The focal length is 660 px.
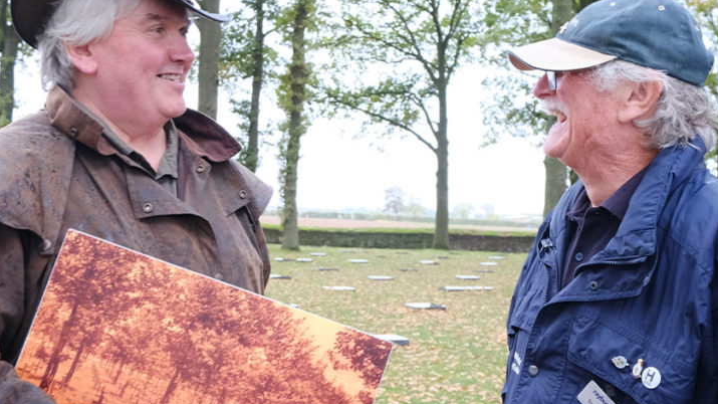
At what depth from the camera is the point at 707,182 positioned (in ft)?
5.90

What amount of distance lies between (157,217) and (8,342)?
48 centimetres

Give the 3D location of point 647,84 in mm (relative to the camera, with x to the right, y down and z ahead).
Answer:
(838, -339, 1934)

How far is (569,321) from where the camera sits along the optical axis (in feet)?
5.83

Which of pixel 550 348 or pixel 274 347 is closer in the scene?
pixel 274 347

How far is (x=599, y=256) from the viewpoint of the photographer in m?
1.74

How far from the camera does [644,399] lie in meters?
1.60

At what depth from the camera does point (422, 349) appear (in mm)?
7830

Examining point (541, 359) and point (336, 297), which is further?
point (336, 297)

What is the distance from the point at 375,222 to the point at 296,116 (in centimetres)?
2065

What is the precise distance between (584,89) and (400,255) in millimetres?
19311

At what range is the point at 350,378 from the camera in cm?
152

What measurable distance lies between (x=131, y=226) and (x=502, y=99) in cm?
2493

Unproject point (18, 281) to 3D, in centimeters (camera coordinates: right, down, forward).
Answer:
(-80, 19, 153)

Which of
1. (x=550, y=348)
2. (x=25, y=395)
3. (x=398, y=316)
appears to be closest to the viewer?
(x=25, y=395)

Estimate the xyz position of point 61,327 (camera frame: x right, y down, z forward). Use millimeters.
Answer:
(-658, 277, 1441)

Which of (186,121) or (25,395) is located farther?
(186,121)

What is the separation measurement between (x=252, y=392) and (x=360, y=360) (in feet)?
0.84

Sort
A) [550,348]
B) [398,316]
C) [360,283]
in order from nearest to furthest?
[550,348] → [398,316] → [360,283]

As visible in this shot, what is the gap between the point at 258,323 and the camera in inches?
59.6

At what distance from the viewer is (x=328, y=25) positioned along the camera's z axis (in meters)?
25.6

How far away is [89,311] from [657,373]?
4.41ft

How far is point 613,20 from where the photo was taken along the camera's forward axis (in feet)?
6.47
